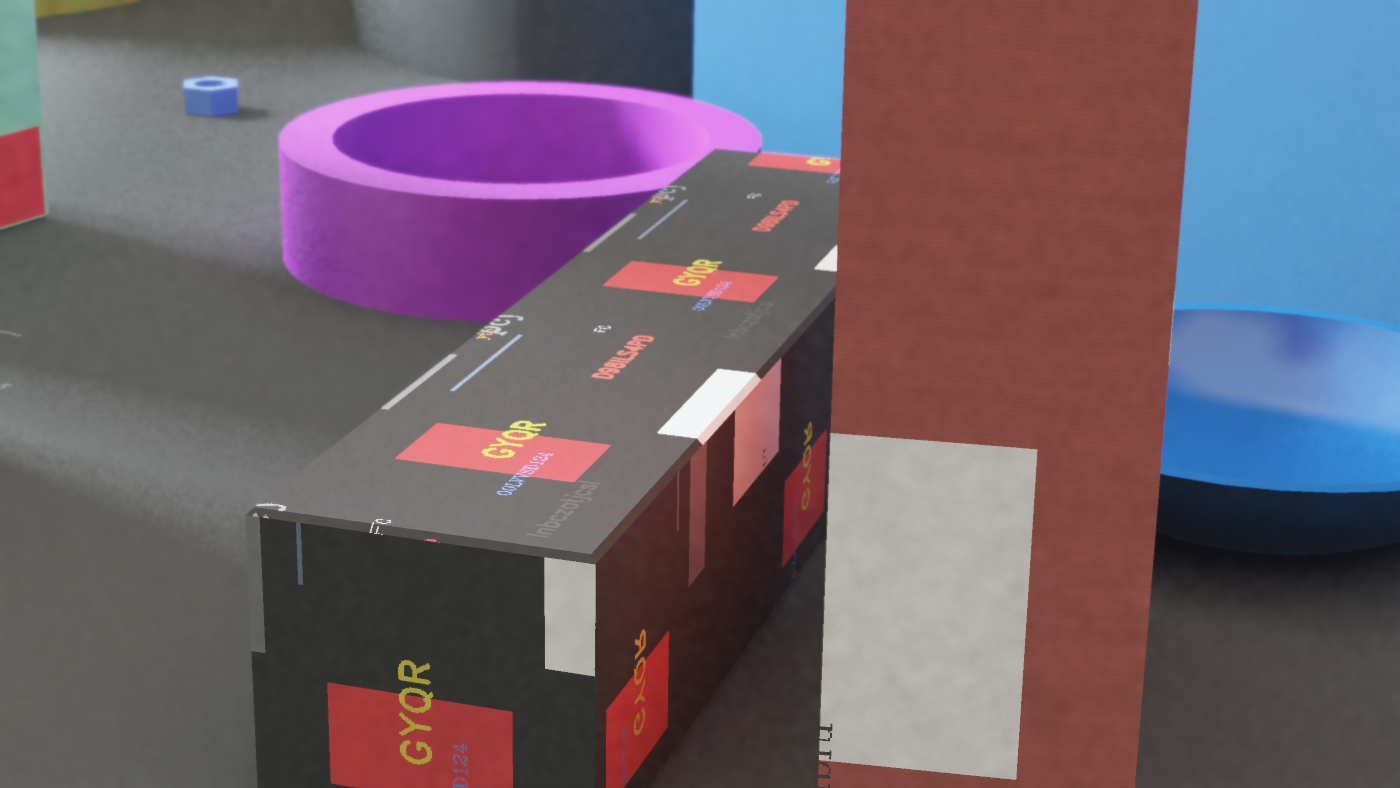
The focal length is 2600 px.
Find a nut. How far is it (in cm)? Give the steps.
Location: (211, 96)
Endpoints: (184, 97), (237, 97)
Span in pixels = 237 - 184 = 53 px
Actual span ≈ 1.3 cm
Depth = focal length × actual span / span in pixels = 2600 × 1.3 / 53 = 63.8 cm
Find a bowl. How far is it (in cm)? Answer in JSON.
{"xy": [1281, 429], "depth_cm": 42.6}
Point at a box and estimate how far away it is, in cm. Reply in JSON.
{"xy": [563, 509], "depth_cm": 29.7}
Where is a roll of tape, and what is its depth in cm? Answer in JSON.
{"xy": [477, 226], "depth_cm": 48.1}
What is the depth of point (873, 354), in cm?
26.6
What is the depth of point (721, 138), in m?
0.525
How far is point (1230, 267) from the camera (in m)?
0.479
